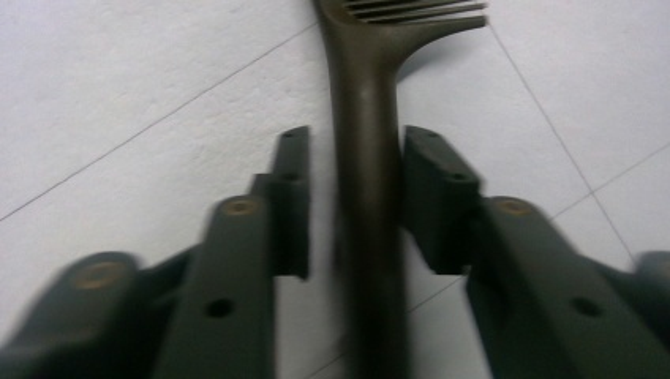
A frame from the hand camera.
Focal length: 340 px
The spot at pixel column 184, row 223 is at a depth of 10.7 cm.
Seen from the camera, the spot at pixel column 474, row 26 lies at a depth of 9.6 cm.
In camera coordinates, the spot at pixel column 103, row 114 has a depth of 10.6 cm.
